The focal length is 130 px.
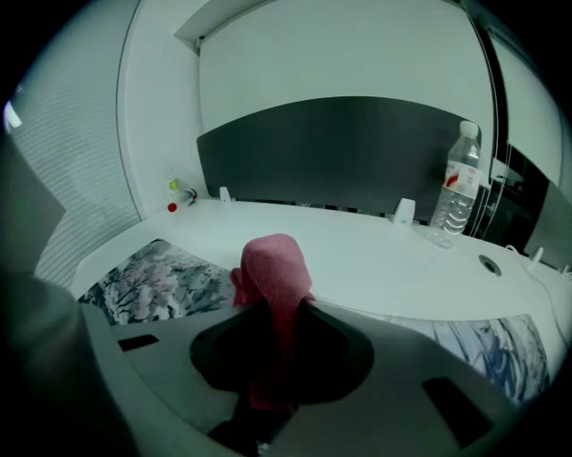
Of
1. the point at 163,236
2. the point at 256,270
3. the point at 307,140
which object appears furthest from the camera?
the point at 163,236

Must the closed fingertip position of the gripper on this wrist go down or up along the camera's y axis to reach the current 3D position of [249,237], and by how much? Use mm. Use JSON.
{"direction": "up", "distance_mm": 41}

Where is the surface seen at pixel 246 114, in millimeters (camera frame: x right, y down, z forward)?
(-164, -486, 448)

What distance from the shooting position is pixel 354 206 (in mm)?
289

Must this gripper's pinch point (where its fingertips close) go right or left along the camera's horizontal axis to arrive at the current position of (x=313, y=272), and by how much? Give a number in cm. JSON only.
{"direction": "right", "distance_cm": 4.2}

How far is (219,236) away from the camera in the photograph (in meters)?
0.26

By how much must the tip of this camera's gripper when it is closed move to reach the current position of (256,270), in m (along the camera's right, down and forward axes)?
(-0.017, -0.020, 0.003)

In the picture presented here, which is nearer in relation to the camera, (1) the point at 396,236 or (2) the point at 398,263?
(2) the point at 398,263

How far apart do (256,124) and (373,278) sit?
40.1cm

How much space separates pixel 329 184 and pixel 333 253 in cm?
17.1

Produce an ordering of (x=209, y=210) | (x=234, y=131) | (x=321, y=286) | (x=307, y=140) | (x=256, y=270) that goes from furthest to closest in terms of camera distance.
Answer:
1. (x=209, y=210)
2. (x=234, y=131)
3. (x=307, y=140)
4. (x=321, y=286)
5. (x=256, y=270)

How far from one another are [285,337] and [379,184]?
30.7cm

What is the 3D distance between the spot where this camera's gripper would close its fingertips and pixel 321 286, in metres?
0.06

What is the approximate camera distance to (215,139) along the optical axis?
357mm

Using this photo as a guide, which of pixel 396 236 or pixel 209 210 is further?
pixel 209 210

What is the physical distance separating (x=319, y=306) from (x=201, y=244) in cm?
24.2

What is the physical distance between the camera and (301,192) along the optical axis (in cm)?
33.1

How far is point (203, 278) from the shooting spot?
163 mm

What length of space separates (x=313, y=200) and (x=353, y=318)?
11.52 inches

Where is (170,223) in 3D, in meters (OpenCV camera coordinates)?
(-0.366, -0.024, 0.353)

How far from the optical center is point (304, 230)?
0.26 metres

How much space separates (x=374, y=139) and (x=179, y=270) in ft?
1.35

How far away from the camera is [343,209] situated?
325mm

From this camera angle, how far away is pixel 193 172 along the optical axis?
2.073 ft

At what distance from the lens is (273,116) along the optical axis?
0.26m

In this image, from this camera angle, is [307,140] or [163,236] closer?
[307,140]

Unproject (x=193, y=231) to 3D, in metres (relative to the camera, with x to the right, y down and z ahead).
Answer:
(-0.221, 0.001, 0.288)
